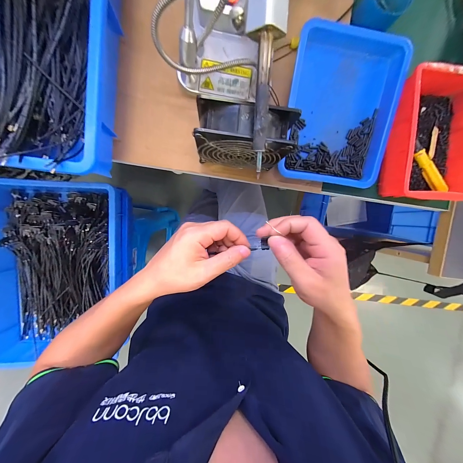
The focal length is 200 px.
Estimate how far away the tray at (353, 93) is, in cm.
30.6
